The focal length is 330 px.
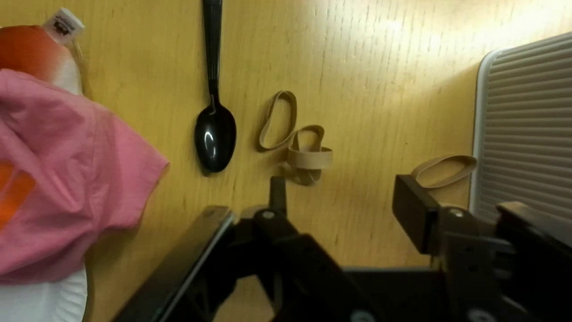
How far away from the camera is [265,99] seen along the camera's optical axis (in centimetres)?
28.4

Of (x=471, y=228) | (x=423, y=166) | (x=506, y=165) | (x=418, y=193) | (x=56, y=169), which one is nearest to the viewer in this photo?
(x=471, y=228)

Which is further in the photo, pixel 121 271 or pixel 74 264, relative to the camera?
pixel 121 271

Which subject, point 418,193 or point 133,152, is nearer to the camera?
point 418,193

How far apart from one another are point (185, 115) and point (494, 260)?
245 mm

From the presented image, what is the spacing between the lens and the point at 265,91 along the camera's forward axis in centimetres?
28.4

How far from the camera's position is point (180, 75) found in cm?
28.2

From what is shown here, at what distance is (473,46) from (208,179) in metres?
0.259

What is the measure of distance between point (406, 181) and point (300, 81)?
15.9 cm

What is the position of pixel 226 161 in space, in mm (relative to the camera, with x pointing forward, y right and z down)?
(273, -49, 0)

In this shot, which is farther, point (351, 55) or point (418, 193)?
point (351, 55)

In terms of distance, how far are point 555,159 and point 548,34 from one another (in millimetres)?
141

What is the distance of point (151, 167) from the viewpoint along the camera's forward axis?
28.0 centimetres

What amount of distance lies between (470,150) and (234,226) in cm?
25.2

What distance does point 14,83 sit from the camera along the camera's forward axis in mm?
211

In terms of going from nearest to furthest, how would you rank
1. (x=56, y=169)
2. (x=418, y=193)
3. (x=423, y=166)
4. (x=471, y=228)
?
(x=471, y=228), (x=418, y=193), (x=56, y=169), (x=423, y=166)

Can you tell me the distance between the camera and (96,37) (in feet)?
0.917

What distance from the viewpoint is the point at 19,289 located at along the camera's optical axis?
0.282 m

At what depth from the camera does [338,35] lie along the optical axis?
0.927ft

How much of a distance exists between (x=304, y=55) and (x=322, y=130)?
0.217 feet

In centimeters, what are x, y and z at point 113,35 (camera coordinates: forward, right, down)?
(28.0, -14.6, -10.7)

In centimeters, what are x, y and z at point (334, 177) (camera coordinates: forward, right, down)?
(29.0, 4.3, 1.5)

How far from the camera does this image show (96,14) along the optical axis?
27.8 cm
